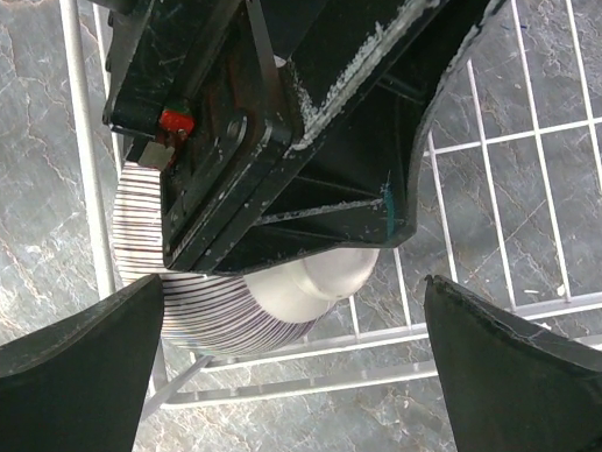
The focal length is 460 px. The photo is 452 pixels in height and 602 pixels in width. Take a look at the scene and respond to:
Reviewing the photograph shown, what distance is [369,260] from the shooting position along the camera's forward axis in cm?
16.4

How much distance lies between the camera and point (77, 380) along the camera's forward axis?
0.089 m

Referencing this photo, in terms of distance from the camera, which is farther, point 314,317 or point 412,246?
point 412,246

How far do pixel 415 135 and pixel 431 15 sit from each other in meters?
0.035

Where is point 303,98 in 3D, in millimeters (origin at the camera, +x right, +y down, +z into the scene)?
(0, -22, 79)

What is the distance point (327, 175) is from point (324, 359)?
0.185 m

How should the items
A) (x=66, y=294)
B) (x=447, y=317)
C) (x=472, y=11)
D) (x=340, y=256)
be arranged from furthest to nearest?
(x=66, y=294) > (x=340, y=256) > (x=447, y=317) > (x=472, y=11)

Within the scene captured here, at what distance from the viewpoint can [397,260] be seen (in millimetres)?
268

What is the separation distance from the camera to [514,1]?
27.2 centimetres

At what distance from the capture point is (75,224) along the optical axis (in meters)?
0.291

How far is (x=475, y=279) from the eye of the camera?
0.268 m

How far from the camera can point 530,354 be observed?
0.084m

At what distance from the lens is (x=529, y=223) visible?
0.267m

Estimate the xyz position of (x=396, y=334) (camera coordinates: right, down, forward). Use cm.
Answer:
(5.6, 6.4, 26.5)

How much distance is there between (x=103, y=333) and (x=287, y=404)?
0.196 meters

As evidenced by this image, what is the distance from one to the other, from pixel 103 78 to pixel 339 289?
8.82 inches

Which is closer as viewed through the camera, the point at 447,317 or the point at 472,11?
the point at 472,11

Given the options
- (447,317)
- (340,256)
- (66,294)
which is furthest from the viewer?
(66,294)

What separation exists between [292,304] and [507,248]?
170 mm

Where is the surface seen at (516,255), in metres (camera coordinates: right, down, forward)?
(0.127, 0.018, 0.267)

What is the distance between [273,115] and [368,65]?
18 millimetres

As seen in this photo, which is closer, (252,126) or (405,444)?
(252,126)

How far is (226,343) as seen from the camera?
152mm
